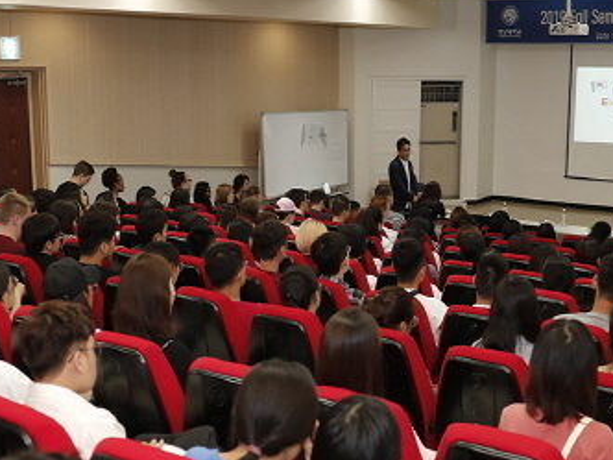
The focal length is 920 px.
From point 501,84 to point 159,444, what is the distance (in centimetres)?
1286

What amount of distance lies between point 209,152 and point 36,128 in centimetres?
226

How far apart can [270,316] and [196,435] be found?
1136 mm

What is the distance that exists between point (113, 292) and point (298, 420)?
266 cm

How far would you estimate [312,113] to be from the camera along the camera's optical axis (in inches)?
516

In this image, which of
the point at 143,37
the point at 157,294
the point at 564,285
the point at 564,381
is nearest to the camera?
the point at 564,381

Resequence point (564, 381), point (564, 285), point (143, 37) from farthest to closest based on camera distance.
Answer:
1. point (143, 37)
2. point (564, 285)
3. point (564, 381)

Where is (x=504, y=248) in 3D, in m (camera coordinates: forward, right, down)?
(7.07, 1.54, 0.14)

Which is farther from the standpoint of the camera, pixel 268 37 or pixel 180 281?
pixel 268 37

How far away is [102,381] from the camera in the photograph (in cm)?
307

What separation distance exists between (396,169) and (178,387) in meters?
9.40

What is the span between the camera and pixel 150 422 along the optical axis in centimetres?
299

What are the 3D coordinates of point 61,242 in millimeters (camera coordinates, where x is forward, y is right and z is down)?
(5606, -1438, 76)

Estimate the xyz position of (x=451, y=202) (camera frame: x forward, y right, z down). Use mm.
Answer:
(14177, 2250, -431)

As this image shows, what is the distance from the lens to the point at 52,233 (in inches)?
200

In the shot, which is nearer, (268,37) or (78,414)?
(78,414)

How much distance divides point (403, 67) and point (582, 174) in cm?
322

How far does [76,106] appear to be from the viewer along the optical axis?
1178 cm

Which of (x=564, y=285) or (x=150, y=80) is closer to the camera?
(x=564, y=285)

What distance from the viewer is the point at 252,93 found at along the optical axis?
1294 centimetres

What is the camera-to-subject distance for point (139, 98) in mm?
12239

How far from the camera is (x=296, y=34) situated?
43.2ft

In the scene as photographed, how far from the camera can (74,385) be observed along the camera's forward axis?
8.94ft
